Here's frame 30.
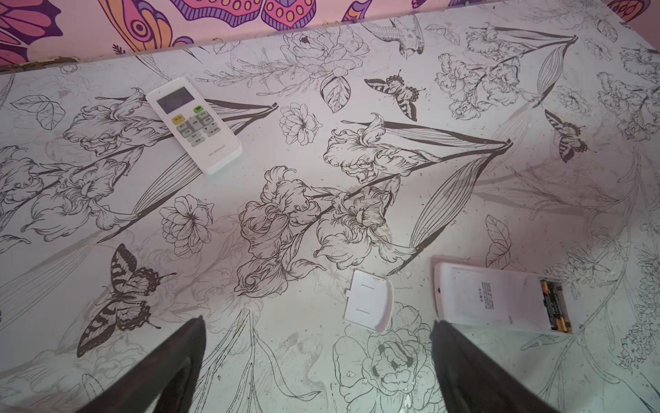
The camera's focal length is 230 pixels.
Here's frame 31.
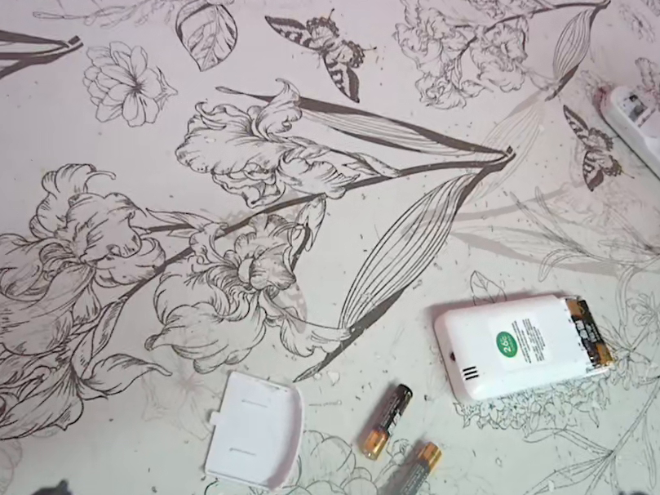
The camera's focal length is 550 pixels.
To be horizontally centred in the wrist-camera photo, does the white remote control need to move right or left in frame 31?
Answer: left
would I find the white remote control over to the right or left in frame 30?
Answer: left
